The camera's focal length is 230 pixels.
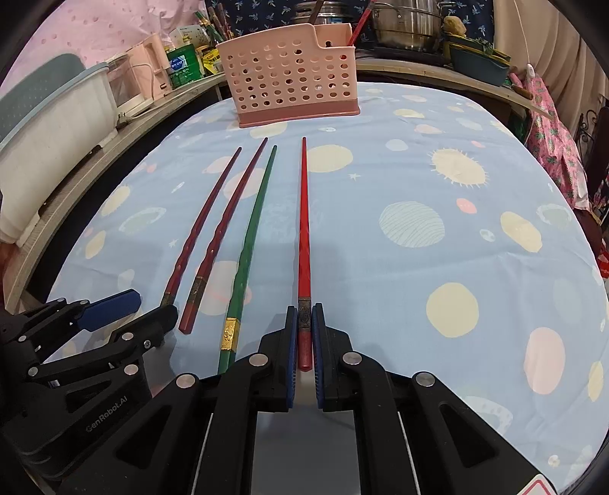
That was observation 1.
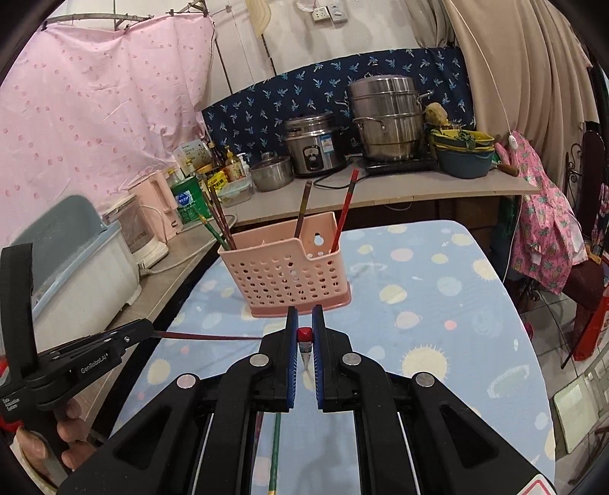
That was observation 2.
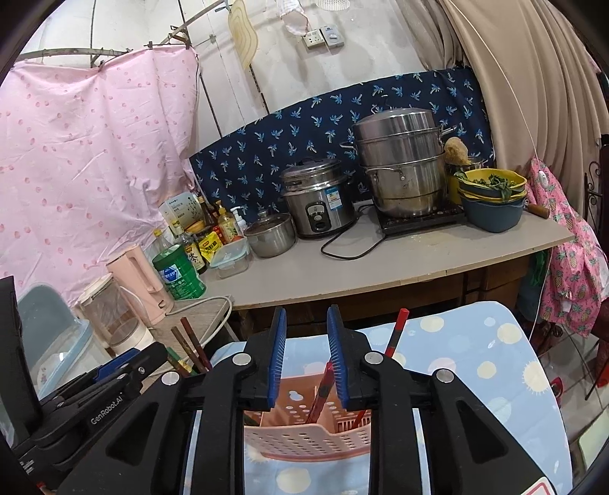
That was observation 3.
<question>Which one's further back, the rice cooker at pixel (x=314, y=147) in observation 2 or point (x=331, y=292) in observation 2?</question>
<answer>My answer is the rice cooker at pixel (x=314, y=147) in observation 2.</answer>
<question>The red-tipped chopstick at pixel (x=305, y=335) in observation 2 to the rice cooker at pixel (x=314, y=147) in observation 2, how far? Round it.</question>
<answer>Roughly 0.90 m in a straight line.</answer>
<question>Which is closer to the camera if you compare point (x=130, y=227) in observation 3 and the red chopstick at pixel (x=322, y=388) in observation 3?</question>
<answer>The red chopstick at pixel (x=322, y=388) in observation 3 is in front.</answer>
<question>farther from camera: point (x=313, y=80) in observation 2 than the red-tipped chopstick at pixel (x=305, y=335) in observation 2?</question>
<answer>yes</answer>
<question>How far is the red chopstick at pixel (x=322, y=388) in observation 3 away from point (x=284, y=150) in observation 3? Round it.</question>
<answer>Close to 1.01 m.</answer>
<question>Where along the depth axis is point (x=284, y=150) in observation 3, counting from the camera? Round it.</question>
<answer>Close to 0.98 m.</answer>
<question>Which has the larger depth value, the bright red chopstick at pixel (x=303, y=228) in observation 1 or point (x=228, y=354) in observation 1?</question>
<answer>The bright red chopstick at pixel (x=303, y=228) in observation 1 is farther.</answer>
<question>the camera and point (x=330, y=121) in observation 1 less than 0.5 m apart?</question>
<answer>yes</answer>
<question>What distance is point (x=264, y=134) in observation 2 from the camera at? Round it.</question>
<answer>It's 1.16 m away.</answer>
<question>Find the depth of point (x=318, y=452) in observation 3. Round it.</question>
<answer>It's about 0.23 m away.</answer>
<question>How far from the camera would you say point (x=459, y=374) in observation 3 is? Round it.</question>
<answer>0.28 m or so.</answer>
